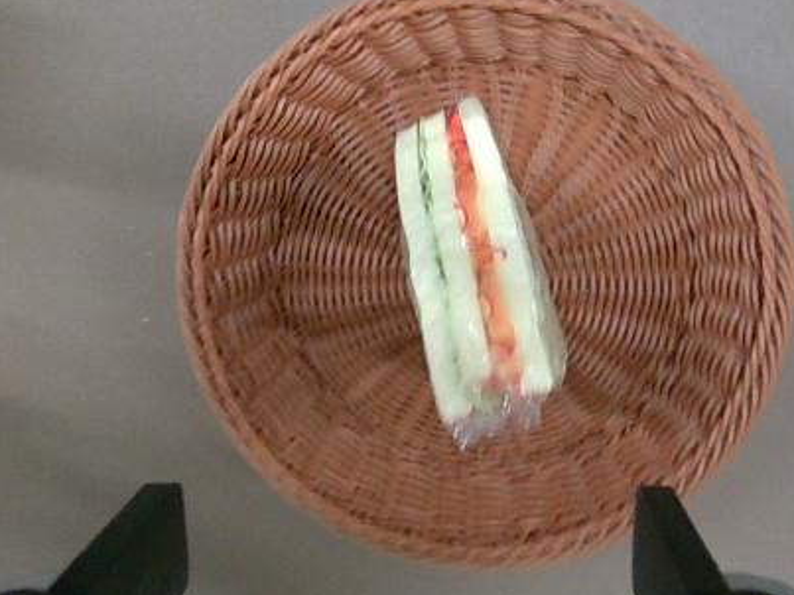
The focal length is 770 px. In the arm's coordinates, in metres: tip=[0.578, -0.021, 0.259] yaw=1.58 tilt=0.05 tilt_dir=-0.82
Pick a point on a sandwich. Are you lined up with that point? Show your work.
Sandwich: pixel (477, 272)
Where the gripper would land: (452, 313)
Offset right in the image ≈ 0.009 m
Offset up in the image ≈ 0.013 m
Image right, in the arm's axes = (cos(yaw), sin(yaw)) = (cos(1.58), sin(1.58)) = (-0.009, 1.000)
Image up, in the arm's axes = (-sin(yaw), cos(yaw)) = (-1.000, -0.009)
Move = offset right · image right + offset up · image up = 0.009 · (-0.009, 1.000) + 0.013 · (-1.000, -0.009) = (-0.013, 0.009) m
Goal = tip + move = (0.578, -0.021) + (-0.013, 0.009) = (0.565, -0.012) m
Distance to move = √((-0.013)² + 0.009²) = 0.016 m
Lined up (within 0.02 m)? 0.016 < 0.02, so yes
